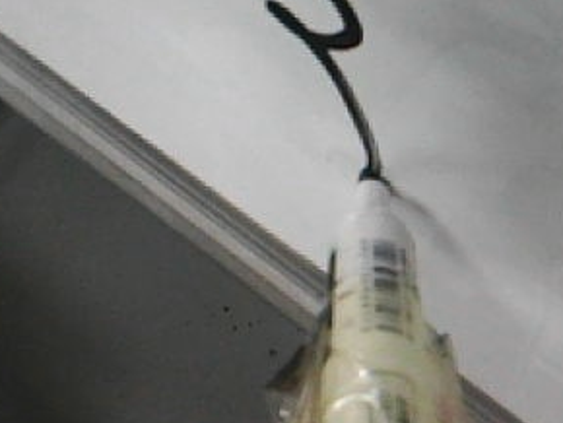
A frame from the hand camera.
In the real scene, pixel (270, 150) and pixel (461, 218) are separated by 47 mm, point to point.
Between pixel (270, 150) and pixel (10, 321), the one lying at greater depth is pixel (10, 321).
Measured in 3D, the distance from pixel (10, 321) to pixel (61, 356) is 82 mm.
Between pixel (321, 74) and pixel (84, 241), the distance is 1069 mm.
